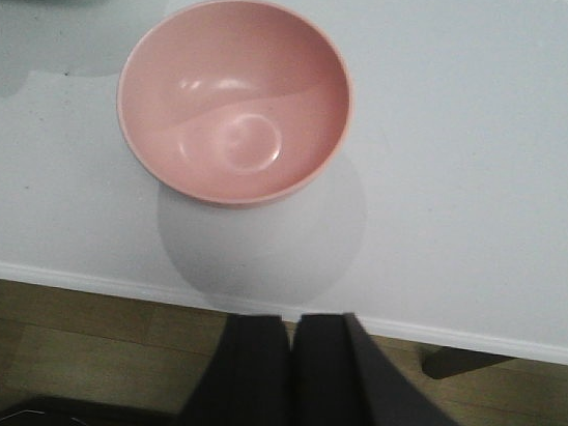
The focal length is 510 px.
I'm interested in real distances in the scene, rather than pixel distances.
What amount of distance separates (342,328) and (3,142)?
1.051 feet

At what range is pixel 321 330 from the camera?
4.06 inches

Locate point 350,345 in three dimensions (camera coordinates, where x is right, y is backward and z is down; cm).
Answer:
(1.2, -9.5, 2.5)

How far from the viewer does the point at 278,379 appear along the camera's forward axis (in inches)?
3.35

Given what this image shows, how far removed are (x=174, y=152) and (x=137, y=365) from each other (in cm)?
81.9

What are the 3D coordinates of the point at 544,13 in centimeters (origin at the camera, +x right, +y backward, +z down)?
(20.2, -40.2, -15.5)

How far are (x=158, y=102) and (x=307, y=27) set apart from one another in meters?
0.106

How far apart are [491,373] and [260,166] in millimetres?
932

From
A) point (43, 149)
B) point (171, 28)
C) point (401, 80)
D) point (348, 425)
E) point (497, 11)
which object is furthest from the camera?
point (497, 11)

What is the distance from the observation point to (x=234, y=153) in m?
0.339

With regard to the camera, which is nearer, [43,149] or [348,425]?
[348,425]

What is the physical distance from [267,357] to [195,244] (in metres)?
0.243

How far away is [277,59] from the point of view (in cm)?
34.9

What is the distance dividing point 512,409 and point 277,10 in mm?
1011

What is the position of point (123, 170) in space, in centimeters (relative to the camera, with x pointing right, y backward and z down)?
(-10.7, -34.3, -2.8)

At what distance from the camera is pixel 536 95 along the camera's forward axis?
375 mm

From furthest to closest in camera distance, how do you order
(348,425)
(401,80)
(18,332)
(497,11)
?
1. (18,332)
2. (497,11)
3. (401,80)
4. (348,425)

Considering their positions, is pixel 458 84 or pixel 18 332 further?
pixel 18 332

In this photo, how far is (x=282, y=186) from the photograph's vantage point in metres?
0.314

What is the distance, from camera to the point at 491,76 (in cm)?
38.0

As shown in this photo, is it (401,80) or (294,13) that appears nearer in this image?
(294,13)

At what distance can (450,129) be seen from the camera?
363 mm

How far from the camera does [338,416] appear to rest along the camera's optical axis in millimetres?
80
